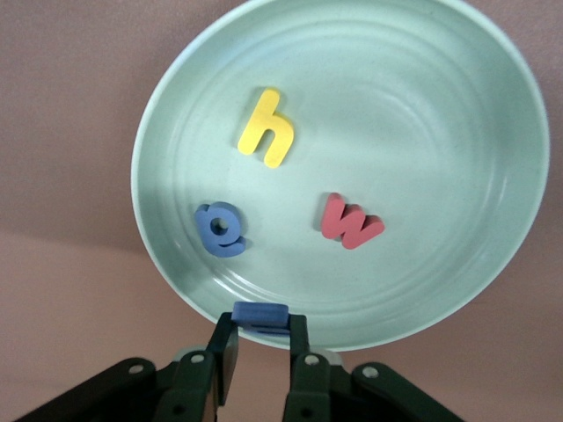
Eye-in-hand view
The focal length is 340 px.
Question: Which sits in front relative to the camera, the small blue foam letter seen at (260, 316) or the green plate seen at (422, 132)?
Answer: The small blue foam letter

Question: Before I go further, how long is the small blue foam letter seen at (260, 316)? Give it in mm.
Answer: 24 mm

